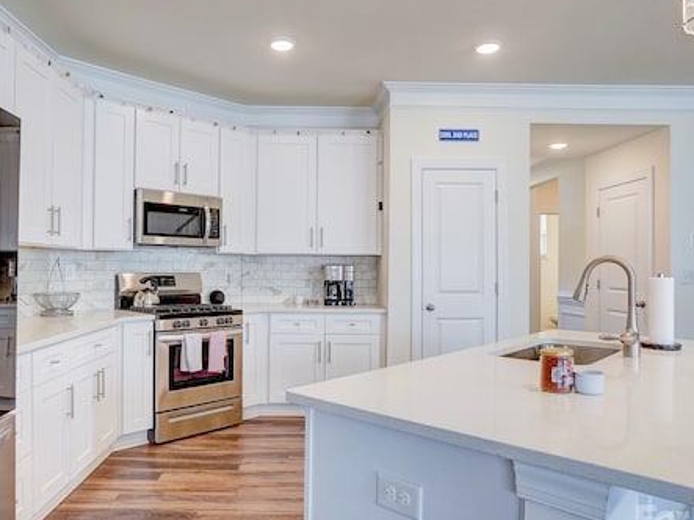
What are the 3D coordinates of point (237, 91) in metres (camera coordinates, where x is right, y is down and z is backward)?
(-0.91, -1.39, -4.17)

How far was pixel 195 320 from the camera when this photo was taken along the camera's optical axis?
3.64m

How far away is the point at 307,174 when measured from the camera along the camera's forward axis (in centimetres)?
445

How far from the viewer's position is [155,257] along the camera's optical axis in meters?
4.14

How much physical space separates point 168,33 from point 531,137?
327 cm

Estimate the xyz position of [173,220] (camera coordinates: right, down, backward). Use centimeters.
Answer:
(-136, -31, -389)

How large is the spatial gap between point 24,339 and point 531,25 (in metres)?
3.23

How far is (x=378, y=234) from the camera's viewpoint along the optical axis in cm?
449

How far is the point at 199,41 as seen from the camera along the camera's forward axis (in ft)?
10.5

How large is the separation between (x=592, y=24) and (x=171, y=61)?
2692 mm

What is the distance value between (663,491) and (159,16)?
3.10 metres

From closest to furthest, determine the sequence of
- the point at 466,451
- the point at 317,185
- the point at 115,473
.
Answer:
the point at 466,451, the point at 115,473, the point at 317,185

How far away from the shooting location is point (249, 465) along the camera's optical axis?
3.10 metres

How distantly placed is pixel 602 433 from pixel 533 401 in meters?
0.26

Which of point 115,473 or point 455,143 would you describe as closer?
point 115,473

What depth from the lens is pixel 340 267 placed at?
456cm

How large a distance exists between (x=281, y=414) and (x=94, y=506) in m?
1.89

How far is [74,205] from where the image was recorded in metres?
3.19

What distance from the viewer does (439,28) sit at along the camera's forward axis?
3162 mm

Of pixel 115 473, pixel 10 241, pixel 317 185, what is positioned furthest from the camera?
pixel 317 185

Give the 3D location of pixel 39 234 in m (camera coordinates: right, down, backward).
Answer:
(-1.73, -0.15, -2.74)

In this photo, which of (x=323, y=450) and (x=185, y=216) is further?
(x=185, y=216)

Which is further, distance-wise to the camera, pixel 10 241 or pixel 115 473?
pixel 115 473
